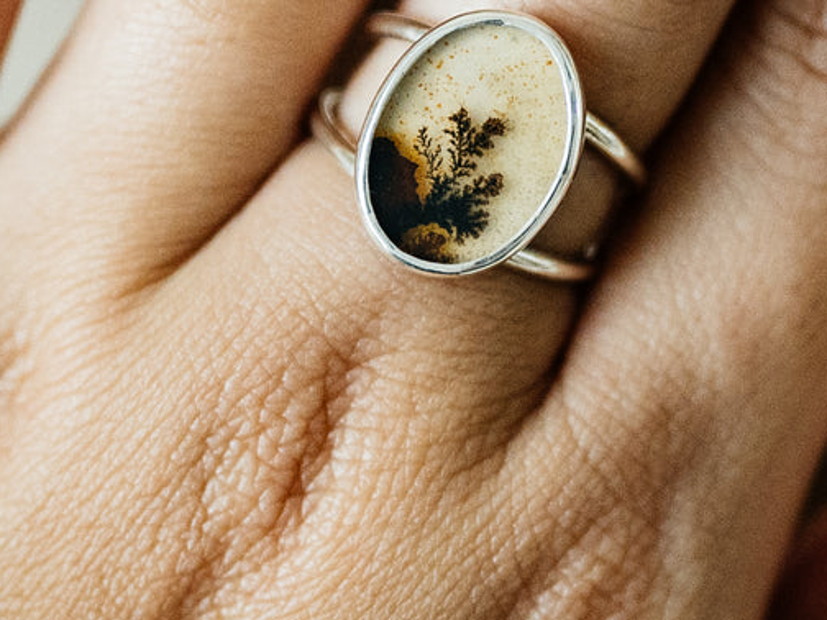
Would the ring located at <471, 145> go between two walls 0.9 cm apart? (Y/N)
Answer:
N
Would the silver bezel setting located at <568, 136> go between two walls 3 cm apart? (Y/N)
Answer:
Y
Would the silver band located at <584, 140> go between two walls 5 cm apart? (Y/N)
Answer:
Y
